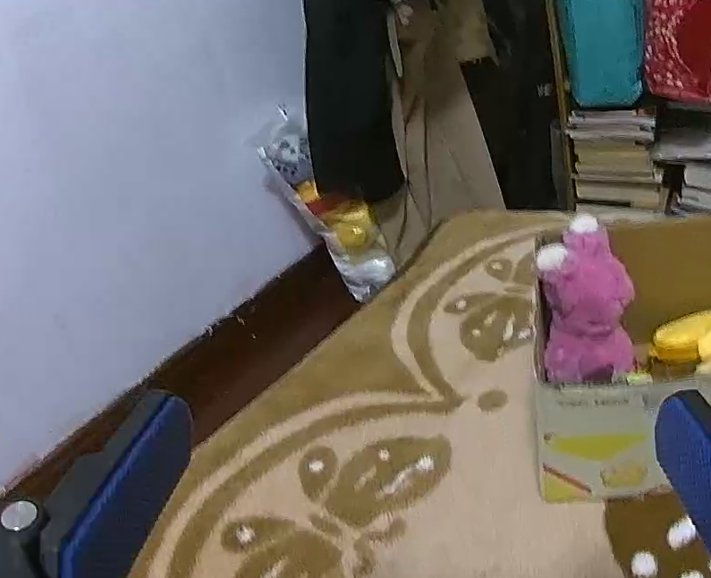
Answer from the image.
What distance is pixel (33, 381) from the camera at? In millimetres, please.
The depth is 975 mm.

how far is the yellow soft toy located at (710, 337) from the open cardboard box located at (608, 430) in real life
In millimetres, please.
It's about 96 mm.

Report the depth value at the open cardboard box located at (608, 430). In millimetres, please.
Somewhere near 255 mm.

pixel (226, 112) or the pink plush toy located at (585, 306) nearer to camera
Should be the pink plush toy located at (585, 306).

